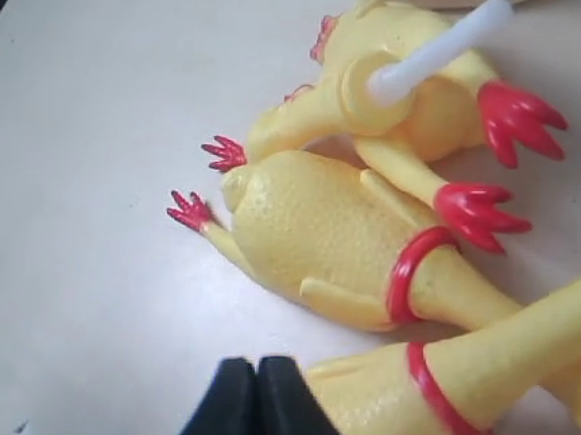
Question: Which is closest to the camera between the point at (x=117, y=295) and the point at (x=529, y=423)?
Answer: the point at (x=529, y=423)

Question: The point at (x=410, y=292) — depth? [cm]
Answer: 31.8 centimeters

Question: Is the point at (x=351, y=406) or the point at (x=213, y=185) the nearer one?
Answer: the point at (x=351, y=406)

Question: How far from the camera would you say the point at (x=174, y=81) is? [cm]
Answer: 58.0 centimeters

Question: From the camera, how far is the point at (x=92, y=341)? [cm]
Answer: 49.7 centimeters

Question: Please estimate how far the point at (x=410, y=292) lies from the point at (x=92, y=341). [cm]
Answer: 28.0 centimeters

